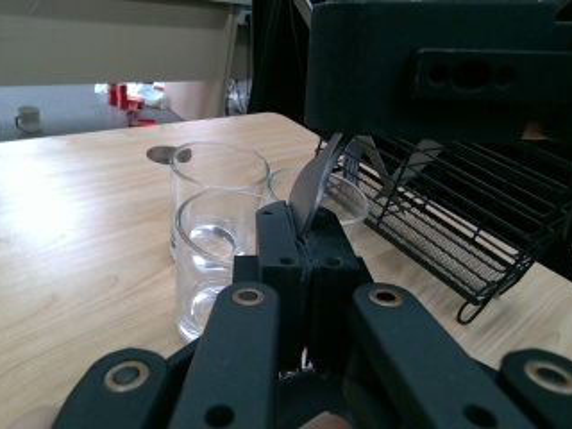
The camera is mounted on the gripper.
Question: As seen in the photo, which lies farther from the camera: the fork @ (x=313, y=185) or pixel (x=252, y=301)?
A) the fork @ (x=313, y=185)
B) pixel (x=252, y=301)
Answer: A)

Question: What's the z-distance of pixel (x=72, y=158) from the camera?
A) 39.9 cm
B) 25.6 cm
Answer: A)

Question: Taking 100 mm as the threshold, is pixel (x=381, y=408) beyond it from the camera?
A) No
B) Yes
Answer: A)

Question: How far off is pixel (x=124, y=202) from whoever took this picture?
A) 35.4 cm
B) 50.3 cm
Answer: A)

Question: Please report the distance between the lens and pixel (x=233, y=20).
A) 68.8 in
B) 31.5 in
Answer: A)

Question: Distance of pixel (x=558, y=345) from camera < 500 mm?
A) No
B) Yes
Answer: B)

